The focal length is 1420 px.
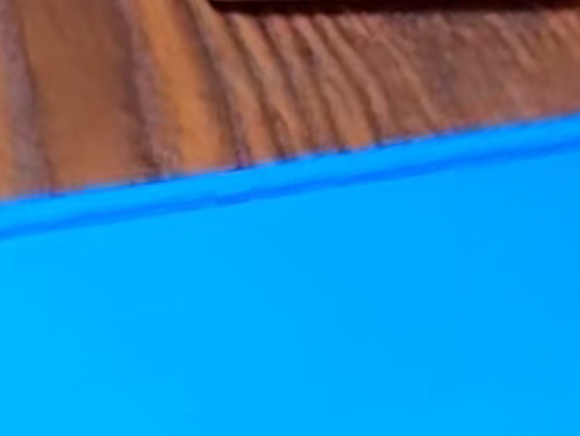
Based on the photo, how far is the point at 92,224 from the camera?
0.683 feet

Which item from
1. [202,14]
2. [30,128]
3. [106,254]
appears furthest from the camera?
[202,14]

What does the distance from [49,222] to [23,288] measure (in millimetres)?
11

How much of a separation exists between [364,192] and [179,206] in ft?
0.093

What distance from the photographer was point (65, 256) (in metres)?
0.208

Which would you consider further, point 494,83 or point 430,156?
point 494,83

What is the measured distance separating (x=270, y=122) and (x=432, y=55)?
0.035m

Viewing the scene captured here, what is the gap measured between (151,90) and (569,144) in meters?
0.069

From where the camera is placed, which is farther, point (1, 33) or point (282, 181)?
point (1, 33)

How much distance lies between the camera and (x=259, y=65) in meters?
0.243

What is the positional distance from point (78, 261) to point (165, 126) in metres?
0.032

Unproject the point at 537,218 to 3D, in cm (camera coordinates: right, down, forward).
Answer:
(3.8, 0.0, 22.1)

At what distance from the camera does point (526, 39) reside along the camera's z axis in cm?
25.1

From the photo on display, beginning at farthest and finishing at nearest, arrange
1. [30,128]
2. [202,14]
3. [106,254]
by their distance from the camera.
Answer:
[202,14] > [30,128] > [106,254]

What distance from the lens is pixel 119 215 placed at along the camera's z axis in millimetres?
210

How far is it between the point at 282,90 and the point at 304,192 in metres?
0.028

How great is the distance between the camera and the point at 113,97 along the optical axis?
235 mm

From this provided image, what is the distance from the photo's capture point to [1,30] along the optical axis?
25.0cm

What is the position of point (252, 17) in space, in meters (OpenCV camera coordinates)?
(-0.007, -0.036, 0.254)

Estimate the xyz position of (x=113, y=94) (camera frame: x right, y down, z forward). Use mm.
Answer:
(-30, -21, 235)

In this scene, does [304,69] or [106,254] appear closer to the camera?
[106,254]

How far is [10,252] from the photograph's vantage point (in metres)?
0.205

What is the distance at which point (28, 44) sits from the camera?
248mm
